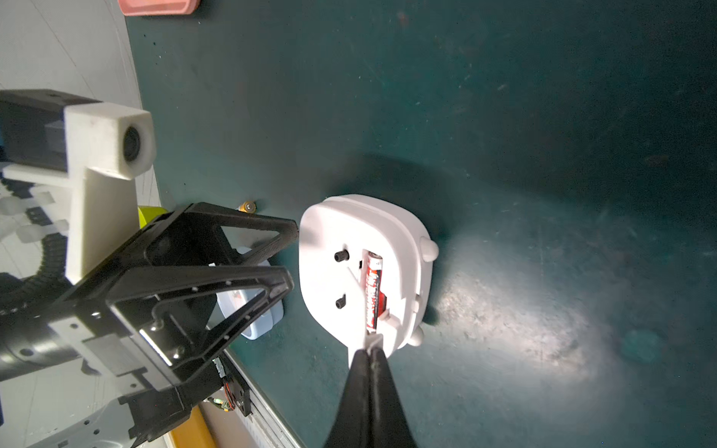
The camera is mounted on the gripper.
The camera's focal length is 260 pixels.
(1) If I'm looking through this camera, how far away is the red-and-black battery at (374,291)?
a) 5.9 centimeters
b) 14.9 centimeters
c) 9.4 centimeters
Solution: b
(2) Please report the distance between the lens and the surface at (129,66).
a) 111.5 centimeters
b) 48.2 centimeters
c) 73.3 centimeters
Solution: b
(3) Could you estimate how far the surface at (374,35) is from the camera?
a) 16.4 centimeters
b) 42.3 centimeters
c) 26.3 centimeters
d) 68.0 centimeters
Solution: a
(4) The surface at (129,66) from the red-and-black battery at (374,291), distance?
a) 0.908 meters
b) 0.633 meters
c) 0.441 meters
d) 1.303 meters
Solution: b
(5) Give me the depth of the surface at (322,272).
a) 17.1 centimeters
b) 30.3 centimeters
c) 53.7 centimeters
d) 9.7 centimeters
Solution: a
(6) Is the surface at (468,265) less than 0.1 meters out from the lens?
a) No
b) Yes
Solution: a
